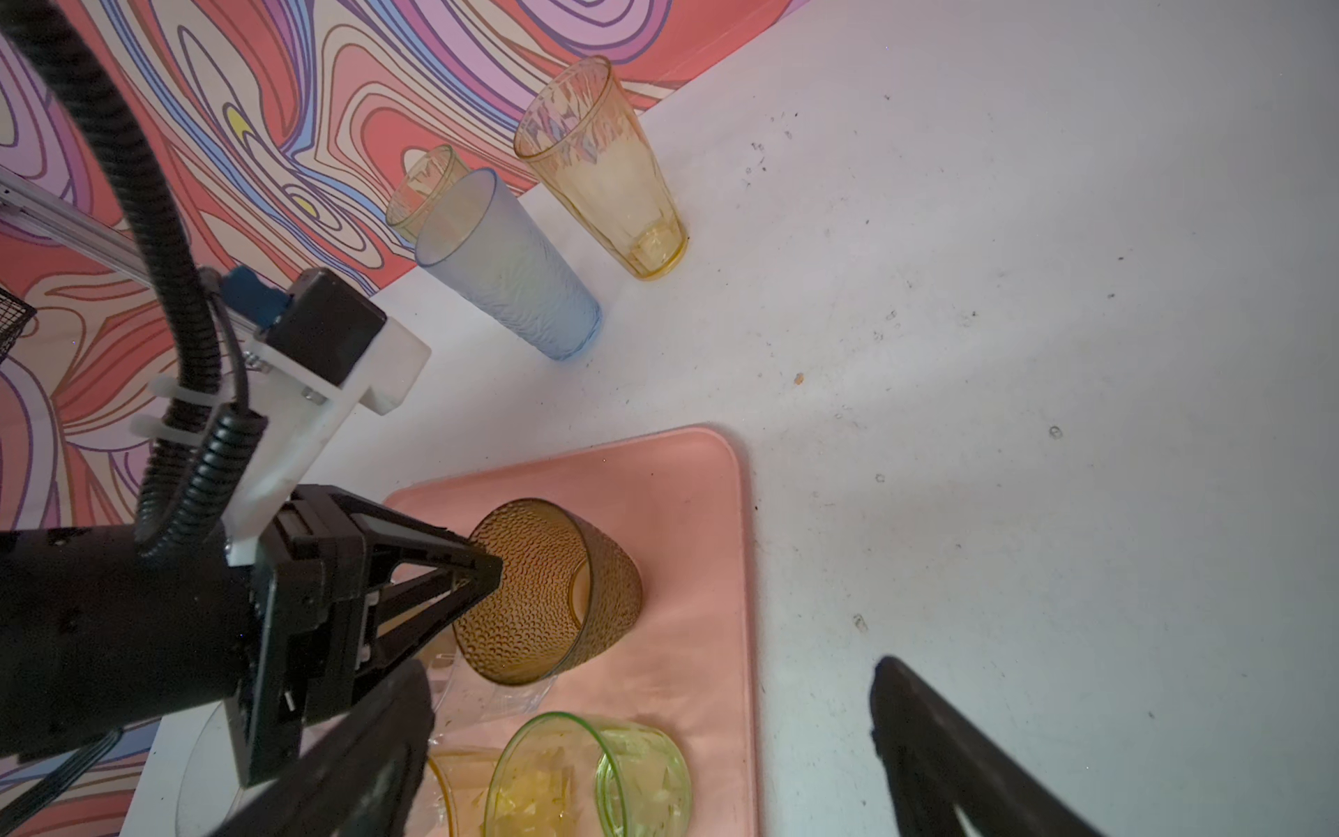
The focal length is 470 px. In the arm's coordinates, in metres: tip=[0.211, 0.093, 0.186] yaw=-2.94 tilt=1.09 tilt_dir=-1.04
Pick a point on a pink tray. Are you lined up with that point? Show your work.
Pink tray: pixel (657, 489)
Spot straight below the gripper: (825, 696)
Offset right in the picture ≈ -0.087 m
Offset up in the picture ≈ 0.116 m
Picture right, in the arm's axes = (cos(yaw), sin(yaw)) = (cos(-2.94), sin(-2.94)) = (-0.980, -0.200)
Picture up, in the arm's axes = (-sin(yaw), cos(yaw)) = (0.200, -0.980)
Move = offset right × picture right + offset up × picture up = -0.087 × (-0.980, -0.200) + 0.116 × (0.200, -0.980) = (0.108, -0.096) m
Goal = tip + move = (0.211, 0.093) + (0.108, -0.096) = (0.319, -0.003) m
Distance to move = √(0.108² + (-0.096)²) = 0.144 m
Lined up (within 0.02 m)? 0.144 ≥ 0.02, so no
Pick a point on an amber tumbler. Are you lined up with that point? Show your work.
Amber tumbler: pixel (583, 146)
Spot straight below the gripper: (825, 696)
Offset right in the picture ≈ -0.065 m
Offset up in the picture ≈ 0.285 m
Picture right, in the arm's axes = (cos(yaw), sin(yaw)) = (cos(-2.94), sin(-2.94)) = (-0.980, -0.200)
Picture up, in the arm's axes = (-sin(yaw), cos(yaw)) = (0.200, -0.980)
Move = offset right × picture right + offset up × picture up = -0.065 × (-0.980, -0.200) + 0.285 × (0.200, -0.980) = (0.121, -0.266) m
Goal = tip + move = (0.211, 0.093) + (0.121, -0.266) = (0.332, -0.173) m
Distance to move = √(0.121² + (-0.266)²) = 0.292 m
Lined up (within 0.02 m)? 0.292 ≥ 0.02, so no
